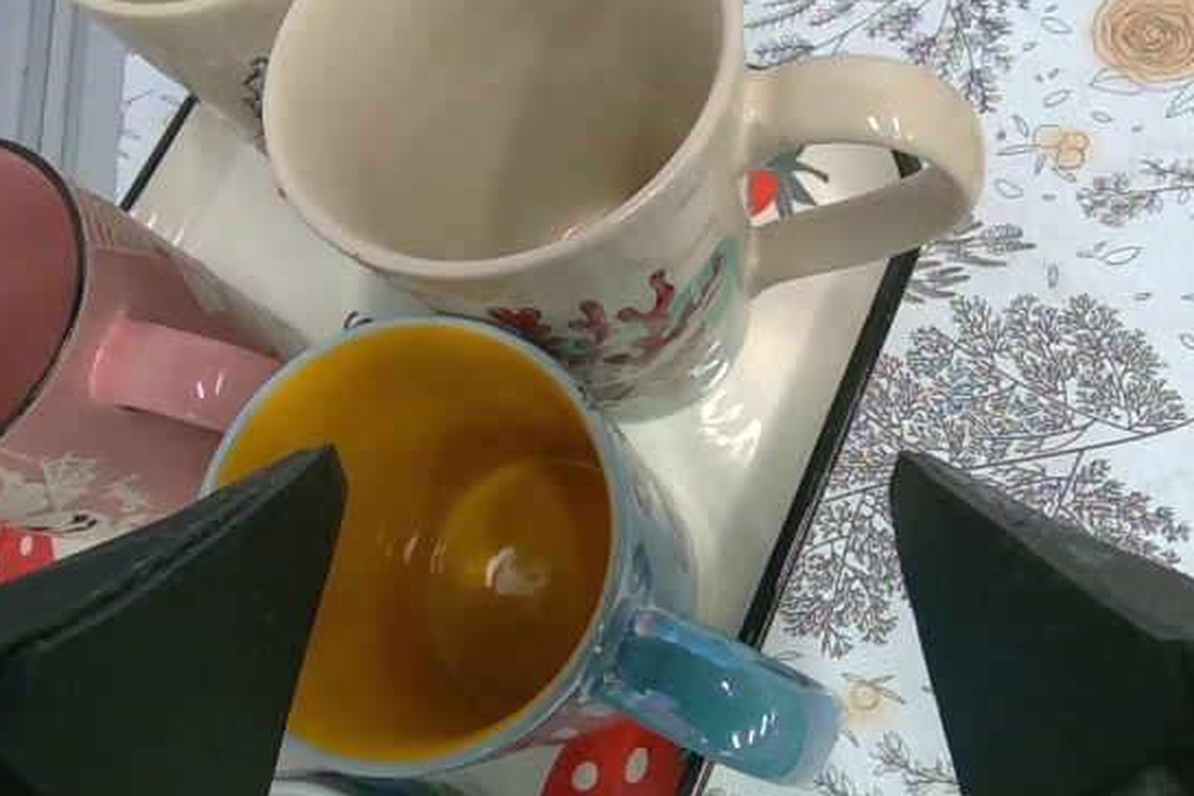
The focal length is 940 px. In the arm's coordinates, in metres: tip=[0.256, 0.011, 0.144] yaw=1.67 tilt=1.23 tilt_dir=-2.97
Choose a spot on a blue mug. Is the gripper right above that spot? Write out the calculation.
Blue mug: pixel (508, 630)
Spot straight below the gripper: (639, 505)
Error right in the picture ≈ -0.056 m
Error up in the picture ≈ -0.015 m
Picture right, in the arm's axes = (cos(yaw), sin(yaw)) = (cos(1.67), sin(1.67)) = (-0.099, 0.995)
Picture up, in the arm's axes = (-sin(yaw), cos(yaw)) = (-0.995, -0.099)
Move = error right × picture right + error up × picture up = -0.056 × (-0.099, 0.995) + (-0.015) × (-0.995, -0.099) = (0.020, -0.054) m
Goal = tip + move = (0.256, 0.011) + (0.020, -0.054) = (0.276, -0.043) m
Length of the move = √(0.020² + (-0.054)²) = 0.058 m
Lined up (within 0.02 m)? 0.058 ≥ 0.02, so no
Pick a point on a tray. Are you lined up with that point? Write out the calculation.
Tray: pixel (740, 453)
Spot straight below the gripper: (639, 505)
Error right in the picture ≈ 0.012 m
Error up in the picture ≈ 0.036 m
Picture right, in the arm's axes = (cos(yaw), sin(yaw)) = (cos(1.67), sin(1.67)) = (-0.099, 0.995)
Picture up, in the arm's axes = (-sin(yaw), cos(yaw)) = (-0.995, -0.099)
Move = error right × picture right + error up × picture up = 0.012 × (-0.099, 0.995) + 0.036 × (-0.995, -0.099) = (-0.037, 0.008) m
Goal = tip + move = (0.256, 0.011) + (-0.037, 0.008) = (0.219, 0.019) m
Length of the move = √((-0.037)² + 0.008²) = 0.038 m
Lined up (within 0.02 m)? 0.038 ≥ 0.02, so no
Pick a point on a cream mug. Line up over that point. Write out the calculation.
Cream mug: pixel (528, 121)
Spot straight below the gripper: (639, 505)
Error right in the picture ≈ -0.036 m
Error up in the picture ≈ 0.111 m
Picture right, in the arm's axes = (cos(yaw), sin(yaw)) = (cos(1.67), sin(1.67)) = (-0.099, 0.995)
Picture up, in the arm's axes = (-sin(yaw), cos(yaw)) = (-0.995, -0.099)
Move = error right × picture right + error up × picture up = -0.036 × (-0.099, 0.995) + 0.111 × (-0.995, -0.099) = (-0.107, -0.047) m
Goal = tip + move = (0.256, 0.011) + (-0.107, -0.047) = (0.149, -0.036) m
Length of the move = √((-0.107)² + (-0.047)²) = 0.117 m
Lined up already (within 0.02 m)? 0.117 ≥ 0.02, so no
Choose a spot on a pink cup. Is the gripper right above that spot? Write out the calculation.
Pink cup: pixel (5, 366)
Spot straight below the gripper: (639, 505)
Error right in the picture ≈ -0.180 m
Error up in the picture ≈ 0.050 m
Picture right, in the arm's axes = (cos(yaw), sin(yaw)) = (cos(1.67), sin(1.67)) = (-0.099, 0.995)
Picture up, in the arm's axes = (-sin(yaw), cos(yaw)) = (-0.995, -0.099)
Move = error right × picture right + error up × picture up = -0.180 × (-0.099, 0.995) + 0.050 × (-0.995, -0.099) = (-0.032, -0.184) m
Goal = tip + move = (0.256, 0.011) + (-0.032, -0.184) = (0.224, -0.173) m
Length of the move = √((-0.032)² + (-0.184)²) = 0.187 m
Lined up (within 0.02 m)? 0.187 ≥ 0.02, so no
